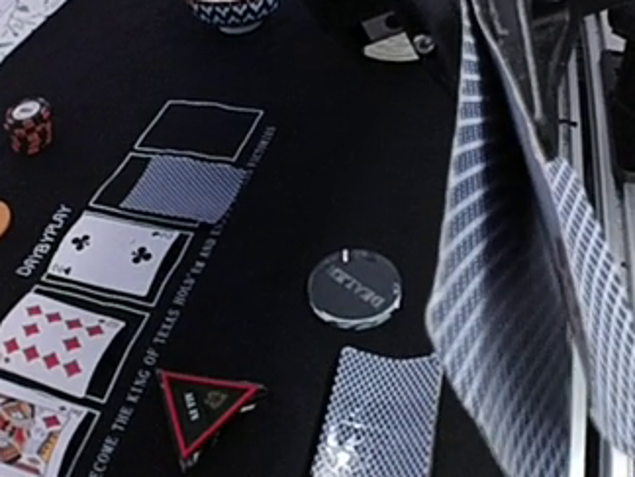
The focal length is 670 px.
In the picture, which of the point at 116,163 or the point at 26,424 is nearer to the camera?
the point at 26,424

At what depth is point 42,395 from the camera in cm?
39.0

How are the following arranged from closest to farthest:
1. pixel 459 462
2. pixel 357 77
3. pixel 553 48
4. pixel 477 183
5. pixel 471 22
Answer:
pixel 477 183
pixel 471 22
pixel 553 48
pixel 459 462
pixel 357 77

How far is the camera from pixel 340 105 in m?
0.58

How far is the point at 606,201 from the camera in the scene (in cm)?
47.2

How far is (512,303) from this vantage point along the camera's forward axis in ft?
0.33

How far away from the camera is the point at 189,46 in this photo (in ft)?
2.21

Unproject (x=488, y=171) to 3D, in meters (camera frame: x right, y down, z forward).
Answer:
(0.027, -0.011, 0.104)

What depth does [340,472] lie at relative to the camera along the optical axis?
0.33 m

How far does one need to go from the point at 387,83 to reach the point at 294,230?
200mm

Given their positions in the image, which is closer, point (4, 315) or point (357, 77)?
point (4, 315)

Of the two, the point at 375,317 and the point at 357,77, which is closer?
the point at 375,317

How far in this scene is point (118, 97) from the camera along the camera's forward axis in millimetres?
613

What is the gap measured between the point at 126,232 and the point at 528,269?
0.41 meters

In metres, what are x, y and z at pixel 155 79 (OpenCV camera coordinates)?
(-0.161, -0.154, 0.633)

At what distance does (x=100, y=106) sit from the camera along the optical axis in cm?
60.6

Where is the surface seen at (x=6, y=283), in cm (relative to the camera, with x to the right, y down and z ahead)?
(-22.9, 3.6, 45.7)

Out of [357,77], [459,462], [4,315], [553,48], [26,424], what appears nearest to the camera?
[553,48]

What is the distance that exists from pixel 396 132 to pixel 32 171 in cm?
31.6

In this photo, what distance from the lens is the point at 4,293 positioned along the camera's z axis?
451mm

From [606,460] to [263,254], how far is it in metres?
0.26

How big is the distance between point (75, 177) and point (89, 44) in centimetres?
23.9

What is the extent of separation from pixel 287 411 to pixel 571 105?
1.244ft
